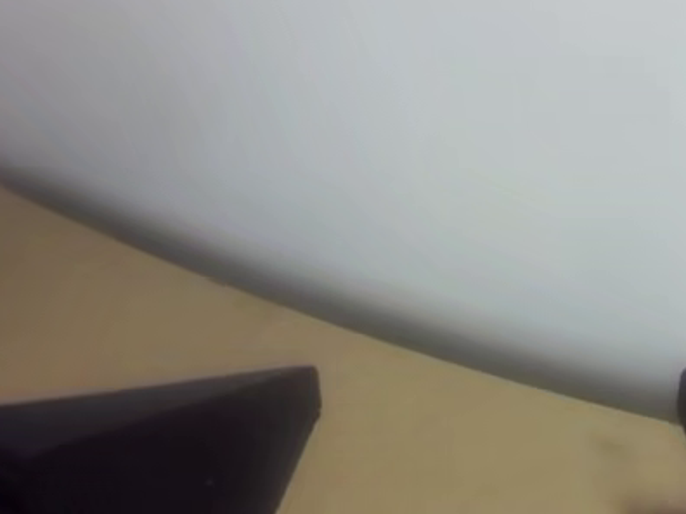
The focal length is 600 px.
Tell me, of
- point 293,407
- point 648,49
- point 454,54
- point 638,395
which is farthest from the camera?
point 638,395

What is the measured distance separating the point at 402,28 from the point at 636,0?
18.7 centimetres

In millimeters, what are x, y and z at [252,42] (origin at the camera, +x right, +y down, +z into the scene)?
(-93, -197, 531)

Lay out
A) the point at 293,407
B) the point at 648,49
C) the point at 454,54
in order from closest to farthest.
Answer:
the point at 293,407 → the point at 648,49 → the point at 454,54

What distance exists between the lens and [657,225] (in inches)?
17.24

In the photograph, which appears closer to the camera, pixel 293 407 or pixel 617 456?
pixel 293 407

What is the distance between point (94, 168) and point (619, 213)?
2.083 feet

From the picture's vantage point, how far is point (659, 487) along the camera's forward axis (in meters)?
0.34

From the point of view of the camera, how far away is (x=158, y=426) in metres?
0.07

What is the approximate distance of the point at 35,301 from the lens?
0.51 m

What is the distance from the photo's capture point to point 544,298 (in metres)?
0.52

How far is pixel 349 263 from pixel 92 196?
39.9 centimetres

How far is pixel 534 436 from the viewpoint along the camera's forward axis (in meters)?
0.39

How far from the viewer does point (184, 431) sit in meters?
0.07

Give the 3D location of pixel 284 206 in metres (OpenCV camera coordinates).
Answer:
(-0.060, -0.050, 0.610)

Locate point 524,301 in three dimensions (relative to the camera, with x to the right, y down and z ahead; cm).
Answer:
(16.7, 4.3, 53.6)

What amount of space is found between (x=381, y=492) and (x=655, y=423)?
0.21 m

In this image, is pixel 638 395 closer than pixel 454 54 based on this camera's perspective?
No

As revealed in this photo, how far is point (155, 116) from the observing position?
0.64 metres

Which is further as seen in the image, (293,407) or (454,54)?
(454,54)

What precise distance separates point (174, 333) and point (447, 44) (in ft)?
1.06

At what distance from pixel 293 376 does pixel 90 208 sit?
771mm

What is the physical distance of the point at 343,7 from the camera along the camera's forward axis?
472mm
